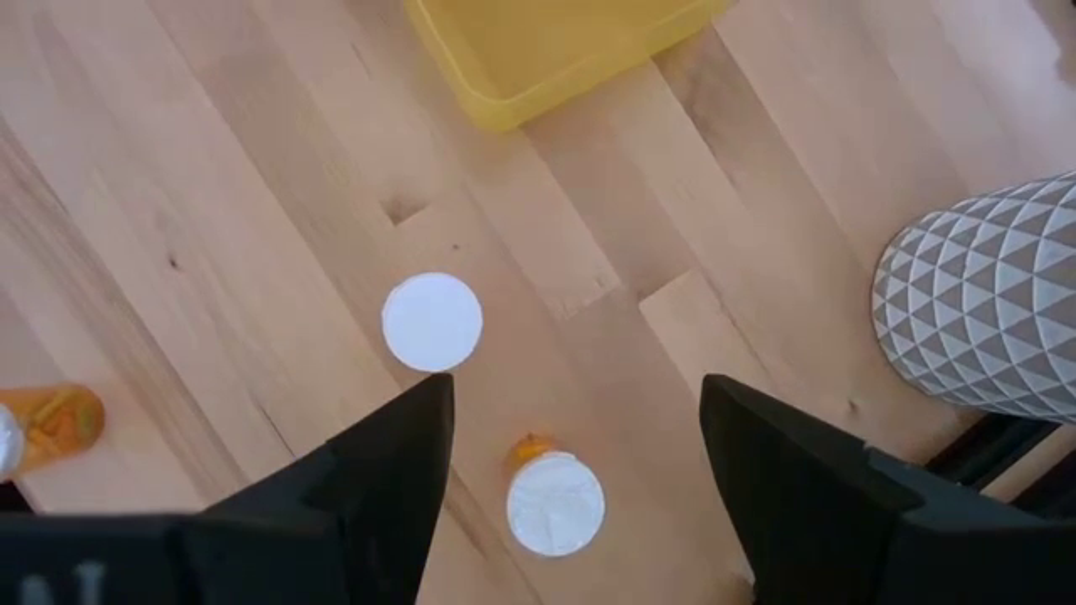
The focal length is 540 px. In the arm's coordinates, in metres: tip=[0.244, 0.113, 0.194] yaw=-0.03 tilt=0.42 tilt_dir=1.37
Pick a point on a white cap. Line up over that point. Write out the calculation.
White cap: pixel (555, 493)
Where the gripper would land: (528, 354)
Gap right in the image ~ 0.008 m
Gap up in the image ~ -0.061 m
Image right, in the arm's axes = (cos(yaw), sin(yaw)) = (cos(-0.03), sin(-0.03)) = (1.000, -0.030)
Image up, in the arm's axes = (-sin(yaw), cos(yaw)) = (0.030, 1.000)
Move = gap right * image right + gap up * image up = 0.008 * (1.000, -0.030) + (-0.061) * (0.030, 1.000) = (0.006, -0.061) m
Goal = tip + move = (0.244, 0.113) + (0.006, -0.061) = (0.250, 0.052) m
Distance to move = sqrt(0.006**2 + (-0.061)**2) = 0.061 m
Lined up to begin with (within 0.02 m)? 0.061 >= 0.02, so no
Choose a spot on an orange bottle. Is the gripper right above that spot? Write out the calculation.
Orange bottle: pixel (51, 414)
Where the gripper would land: (528, 354)
Gap right in the image ~ -0.224 m
Gap up in the image ~ -0.026 m
Image right, in the arm's axes = (cos(yaw), sin(yaw)) = (cos(-0.03), sin(-0.03)) = (1.000, -0.030)
Image up, in the arm's axes = (-sin(yaw), cos(yaw)) = (0.030, 1.000)
Move = gap right * image right + gap up * image up = -0.224 * (1.000, -0.030) + (-0.026) * (0.030, 1.000) = (-0.225, -0.019) m
Goal = tip + move = (0.244, 0.113) + (-0.225, -0.019) = (0.019, 0.094) m
Distance to move = sqrt((-0.225)**2 + (-0.019)**2) = 0.226 m
Lined up (within 0.02 m)? 0.226 >= 0.02, so no
